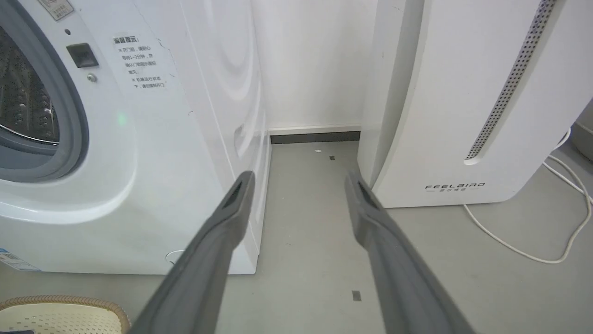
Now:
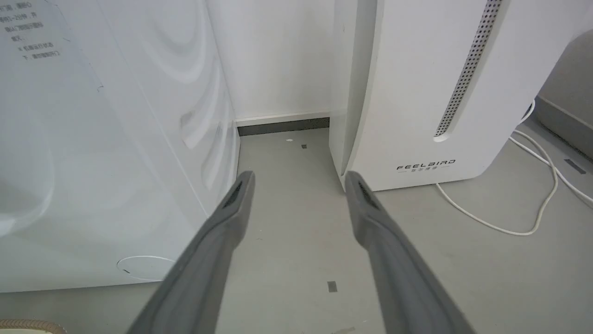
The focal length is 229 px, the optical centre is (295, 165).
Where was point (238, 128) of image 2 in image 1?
[271, 136]
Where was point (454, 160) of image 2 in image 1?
[483, 183]
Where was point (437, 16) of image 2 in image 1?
[475, 51]
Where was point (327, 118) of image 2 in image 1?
[358, 132]
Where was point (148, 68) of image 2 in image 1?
[217, 91]
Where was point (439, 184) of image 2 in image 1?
[466, 206]
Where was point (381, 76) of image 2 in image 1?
[417, 102]
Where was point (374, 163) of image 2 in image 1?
[403, 180]
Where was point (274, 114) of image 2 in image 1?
[305, 125]
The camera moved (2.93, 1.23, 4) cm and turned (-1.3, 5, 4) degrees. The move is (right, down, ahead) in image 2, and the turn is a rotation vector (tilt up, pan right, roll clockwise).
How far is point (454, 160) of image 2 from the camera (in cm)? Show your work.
Match in image 1: (483, 183)
Lens distortion: small
Without the rotation = (483, 183) rotated by (1.3, -5, -4) degrees = (452, 165)
Parallax in y = 165 - 160 = 5 px, too small to triangulate
Depth: about 53.1 cm
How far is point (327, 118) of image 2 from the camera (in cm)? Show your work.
Match in image 1: (358, 132)
Lens distortion: small
Without the rotation = (358, 132) rotated by (1.3, -5, -4) degrees = (335, 124)
Parallax in x = 335 - 327 = 8 px, too small to triangulate
Depth: about 82.1 cm
